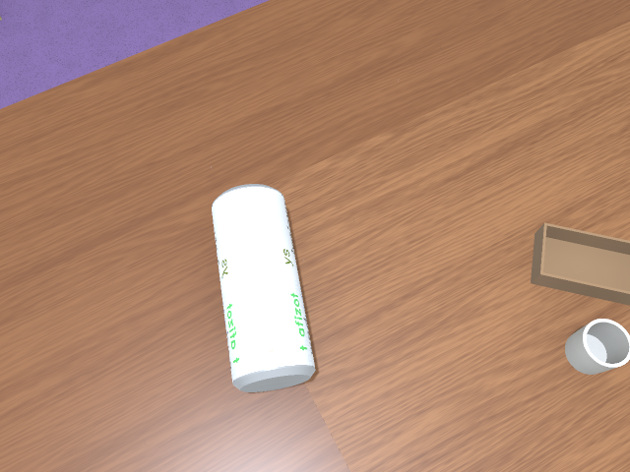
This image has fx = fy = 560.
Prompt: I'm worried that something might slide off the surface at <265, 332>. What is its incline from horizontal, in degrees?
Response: 2°

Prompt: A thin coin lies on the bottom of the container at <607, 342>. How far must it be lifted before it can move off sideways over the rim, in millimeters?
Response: 28 mm

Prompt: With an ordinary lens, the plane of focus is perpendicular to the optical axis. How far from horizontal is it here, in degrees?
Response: 24°

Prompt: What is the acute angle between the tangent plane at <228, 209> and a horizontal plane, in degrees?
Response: 30°

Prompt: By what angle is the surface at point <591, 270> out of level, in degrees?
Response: 0°

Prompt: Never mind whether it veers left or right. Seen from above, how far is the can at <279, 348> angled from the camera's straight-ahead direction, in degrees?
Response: 12°

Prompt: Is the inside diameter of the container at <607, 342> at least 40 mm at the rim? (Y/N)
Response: N

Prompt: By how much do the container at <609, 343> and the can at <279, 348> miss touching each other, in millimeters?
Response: 175 mm

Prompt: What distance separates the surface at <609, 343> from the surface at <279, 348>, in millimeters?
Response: 229 mm

